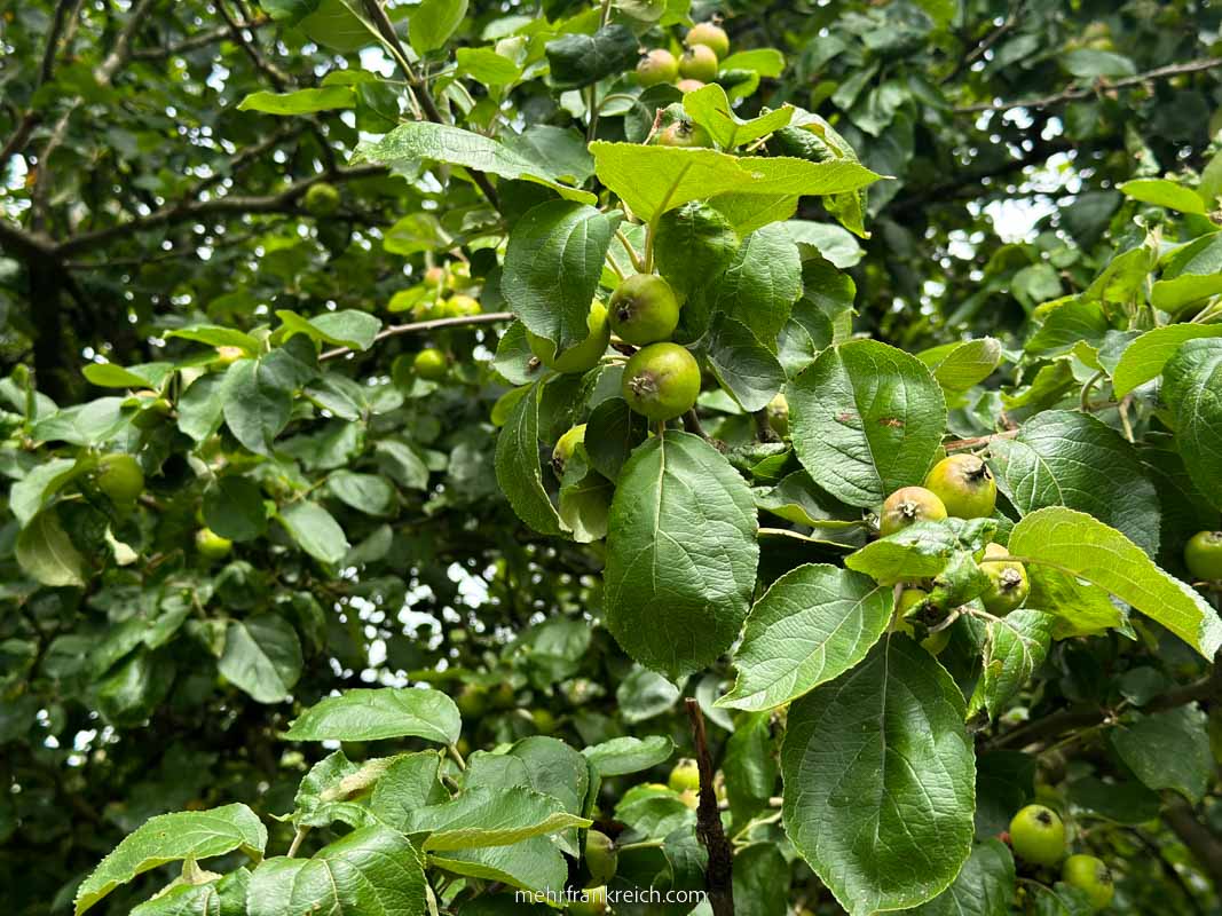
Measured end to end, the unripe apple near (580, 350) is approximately twenty-three millimetres.
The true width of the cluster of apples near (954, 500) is forty-six millimetres.
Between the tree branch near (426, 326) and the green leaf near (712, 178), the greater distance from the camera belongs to the tree branch.
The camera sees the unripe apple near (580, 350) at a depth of four hundred thirty-three millimetres.
